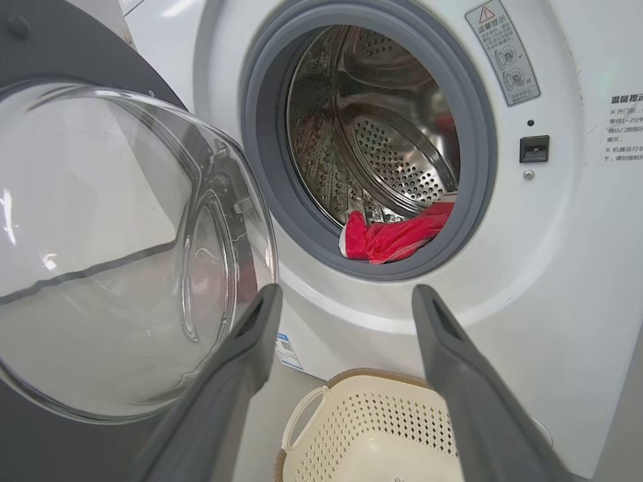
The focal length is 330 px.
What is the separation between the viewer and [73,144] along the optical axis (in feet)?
0.839

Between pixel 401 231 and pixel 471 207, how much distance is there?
0.513 ft

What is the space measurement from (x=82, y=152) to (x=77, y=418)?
0.196 meters

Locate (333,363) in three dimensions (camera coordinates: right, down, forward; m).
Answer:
(0.024, 0.239, 0.621)

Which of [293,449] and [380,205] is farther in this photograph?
[380,205]

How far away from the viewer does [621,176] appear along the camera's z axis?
9.35 inches

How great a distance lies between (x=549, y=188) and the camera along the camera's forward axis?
11.28 inches

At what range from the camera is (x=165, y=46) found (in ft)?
1.535

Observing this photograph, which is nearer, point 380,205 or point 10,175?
point 10,175

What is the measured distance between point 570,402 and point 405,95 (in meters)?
0.611

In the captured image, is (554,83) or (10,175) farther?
(554,83)

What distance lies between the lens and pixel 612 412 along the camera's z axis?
32.7cm

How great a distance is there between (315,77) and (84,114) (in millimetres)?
531

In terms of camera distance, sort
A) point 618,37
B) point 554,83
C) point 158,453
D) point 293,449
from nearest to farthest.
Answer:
point 158,453
point 618,37
point 554,83
point 293,449

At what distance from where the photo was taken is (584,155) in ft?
0.809

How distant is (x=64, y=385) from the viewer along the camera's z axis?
217 millimetres

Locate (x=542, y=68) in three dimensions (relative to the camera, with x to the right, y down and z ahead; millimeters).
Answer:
(172, -135, 253)

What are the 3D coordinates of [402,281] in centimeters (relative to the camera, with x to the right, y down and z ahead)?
(11.2, 5.7, 44.6)

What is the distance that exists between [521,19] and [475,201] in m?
0.153

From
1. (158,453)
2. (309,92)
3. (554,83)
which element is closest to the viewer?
(158,453)

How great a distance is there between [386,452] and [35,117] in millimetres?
625

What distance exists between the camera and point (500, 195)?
317mm

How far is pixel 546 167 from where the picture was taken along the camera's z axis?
0.281 metres
